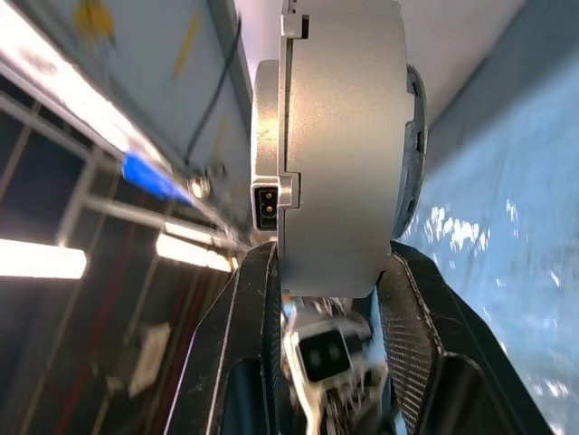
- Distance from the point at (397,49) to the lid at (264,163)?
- about 3.9 centimetres
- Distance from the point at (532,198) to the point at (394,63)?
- about 33.2 centimetres
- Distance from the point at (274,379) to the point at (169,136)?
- about 55.7 centimetres
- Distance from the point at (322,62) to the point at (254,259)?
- about 4.7 centimetres
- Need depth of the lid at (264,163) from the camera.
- about 8.6 centimetres
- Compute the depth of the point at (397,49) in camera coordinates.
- about 7.8 centimetres
